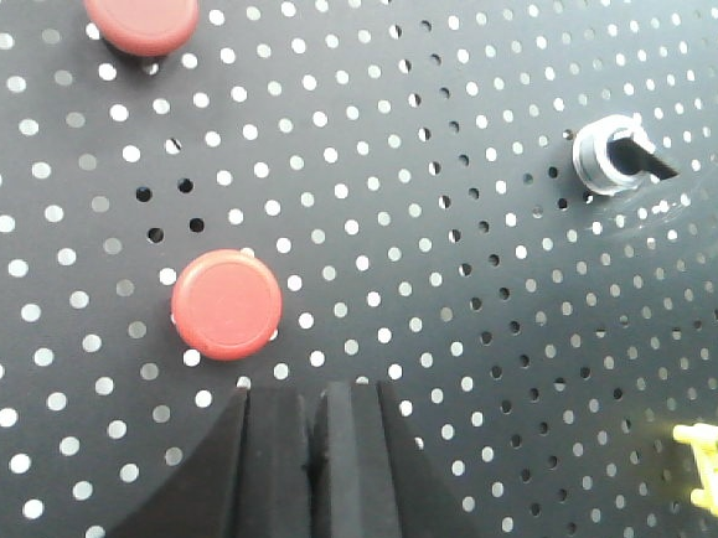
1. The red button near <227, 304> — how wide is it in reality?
3.9 cm
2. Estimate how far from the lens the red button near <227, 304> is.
21.1 cm
